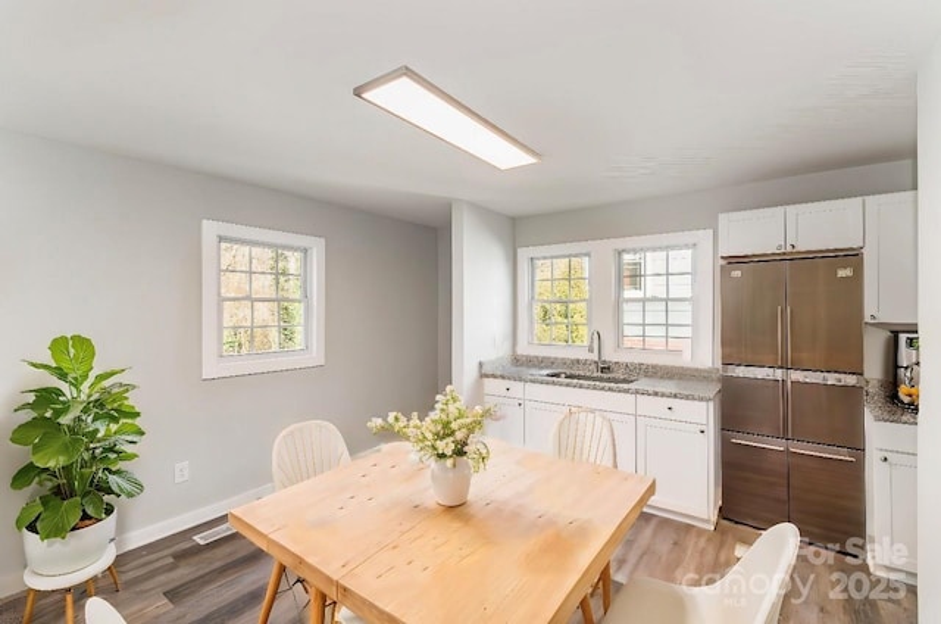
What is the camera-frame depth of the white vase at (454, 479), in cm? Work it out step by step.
Edge pixels: (457, 458), (457, 506)
True size across the line of sight ≈ 18.6 cm
Apparent size = 506 - 458 = 48 px
Focal length ≈ 430 px
Distance from the camera = focal length * true size / apparent size = 430 * 18.6 / 48 = 166.6 cm
